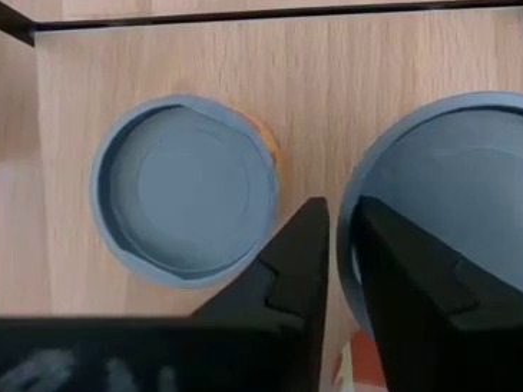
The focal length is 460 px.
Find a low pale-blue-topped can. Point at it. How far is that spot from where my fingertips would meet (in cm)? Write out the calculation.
Where the fingertips would meet: at (350, 219), depth ≈ 10.9 cm
Low pale-blue-topped can: at (186, 206), depth ≈ 15.3 cm
Ahead = object depth − fingertip depth = 15.3 − 10.9 = 4.4 cm
Right of the fingertips ≈ -5.0 cm
Down from the fingertips ≈ 0.3 cm
Distance = √(ahead² + right² + down²) = √(4.4² + (-5.0)² + 0.3²) = 6.7 cm
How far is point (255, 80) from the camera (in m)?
0.18
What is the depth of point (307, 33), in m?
0.18
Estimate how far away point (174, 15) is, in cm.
22.8
